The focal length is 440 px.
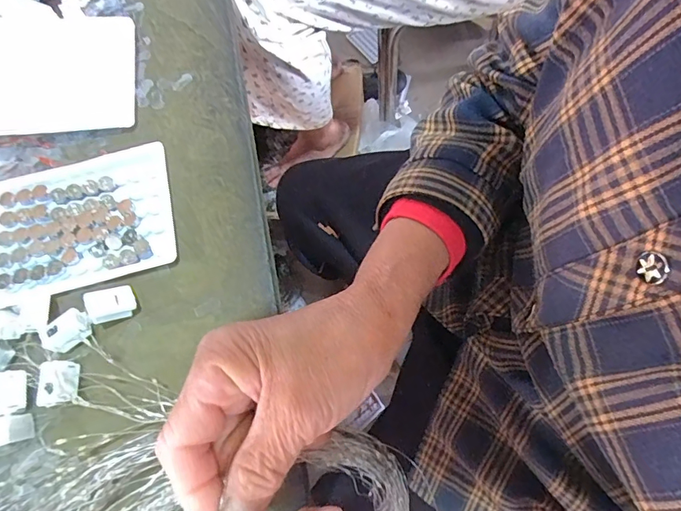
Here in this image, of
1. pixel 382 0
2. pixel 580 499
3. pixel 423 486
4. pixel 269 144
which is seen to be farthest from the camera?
pixel 269 144

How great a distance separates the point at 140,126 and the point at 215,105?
0.060m

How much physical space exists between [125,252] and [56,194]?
0.248 feet

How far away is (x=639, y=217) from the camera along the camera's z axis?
178 mm

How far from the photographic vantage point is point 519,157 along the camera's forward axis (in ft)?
0.922

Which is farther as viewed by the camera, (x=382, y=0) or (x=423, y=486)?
(x=382, y=0)

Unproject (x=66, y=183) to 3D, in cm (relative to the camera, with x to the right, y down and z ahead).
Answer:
(-20.1, -5.4, 34.5)

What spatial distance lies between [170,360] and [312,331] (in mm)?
140

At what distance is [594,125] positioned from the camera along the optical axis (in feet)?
0.625

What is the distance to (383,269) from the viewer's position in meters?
0.233

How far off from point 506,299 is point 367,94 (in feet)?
2.842

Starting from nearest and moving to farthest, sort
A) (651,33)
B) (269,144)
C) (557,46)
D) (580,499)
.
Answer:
1. (651,33)
2. (557,46)
3. (580,499)
4. (269,144)

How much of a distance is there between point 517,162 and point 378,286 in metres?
0.138

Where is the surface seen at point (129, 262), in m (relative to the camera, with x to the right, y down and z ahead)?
(-0.143, 0.005, 0.318)

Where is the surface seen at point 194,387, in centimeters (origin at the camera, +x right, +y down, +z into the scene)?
(-6.1, 5.7, 19.5)

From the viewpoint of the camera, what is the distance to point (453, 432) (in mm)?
366

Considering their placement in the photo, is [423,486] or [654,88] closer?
[654,88]

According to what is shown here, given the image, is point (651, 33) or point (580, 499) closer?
point (651, 33)

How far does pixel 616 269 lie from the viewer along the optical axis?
194 mm

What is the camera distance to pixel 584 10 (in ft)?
0.657

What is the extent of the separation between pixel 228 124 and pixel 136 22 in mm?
136

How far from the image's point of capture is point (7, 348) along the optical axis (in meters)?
0.308

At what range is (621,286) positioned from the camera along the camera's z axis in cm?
19.3
